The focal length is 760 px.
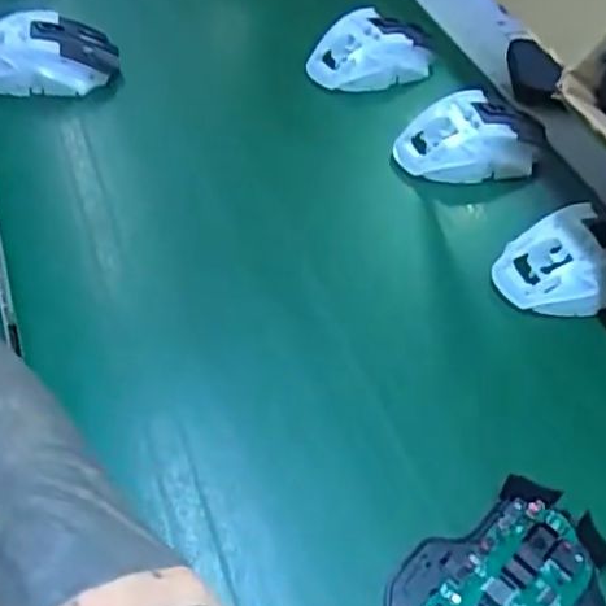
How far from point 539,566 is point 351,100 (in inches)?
14.97

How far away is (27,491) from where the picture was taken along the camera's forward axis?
0.226 metres

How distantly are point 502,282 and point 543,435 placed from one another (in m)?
0.111

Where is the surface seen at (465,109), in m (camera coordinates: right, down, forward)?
(0.115, -0.137, 0.539)

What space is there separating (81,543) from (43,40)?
0.441 metres

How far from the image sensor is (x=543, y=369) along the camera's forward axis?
42.8cm

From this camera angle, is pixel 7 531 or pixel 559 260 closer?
pixel 7 531

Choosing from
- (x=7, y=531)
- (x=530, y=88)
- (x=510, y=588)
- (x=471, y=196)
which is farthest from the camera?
(x=530, y=88)

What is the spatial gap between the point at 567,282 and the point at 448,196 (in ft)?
0.390

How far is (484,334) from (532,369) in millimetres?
38

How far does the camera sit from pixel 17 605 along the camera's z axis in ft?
0.646

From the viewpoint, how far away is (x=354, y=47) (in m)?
0.590

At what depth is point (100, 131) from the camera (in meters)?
0.569

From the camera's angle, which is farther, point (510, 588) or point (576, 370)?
point (576, 370)

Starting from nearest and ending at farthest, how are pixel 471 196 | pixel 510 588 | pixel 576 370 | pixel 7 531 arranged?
pixel 7 531 < pixel 510 588 < pixel 576 370 < pixel 471 196

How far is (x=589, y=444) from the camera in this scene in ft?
1.289

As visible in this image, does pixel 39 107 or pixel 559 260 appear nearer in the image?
pixel 559 260

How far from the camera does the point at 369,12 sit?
1.962 feet

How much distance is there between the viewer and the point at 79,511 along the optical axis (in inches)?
8.82

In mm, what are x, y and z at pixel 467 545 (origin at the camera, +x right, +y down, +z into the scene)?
(76, 112, 354)

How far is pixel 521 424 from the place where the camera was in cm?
40.1

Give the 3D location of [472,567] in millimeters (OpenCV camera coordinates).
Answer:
(77, 120, 347)

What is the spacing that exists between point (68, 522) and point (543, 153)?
1.493ft
